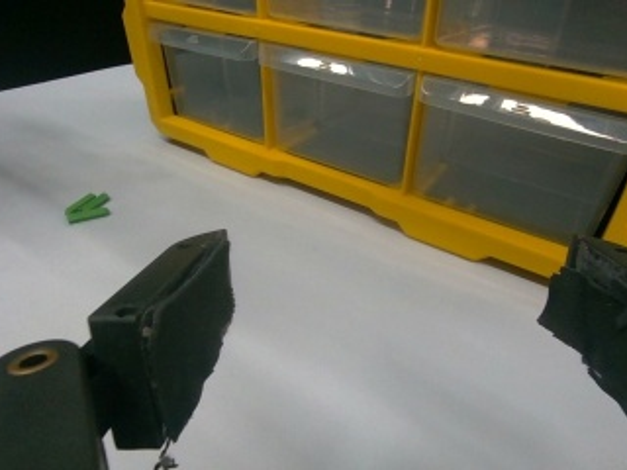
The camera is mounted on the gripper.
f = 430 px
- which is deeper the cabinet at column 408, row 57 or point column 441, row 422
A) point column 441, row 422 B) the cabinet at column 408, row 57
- B
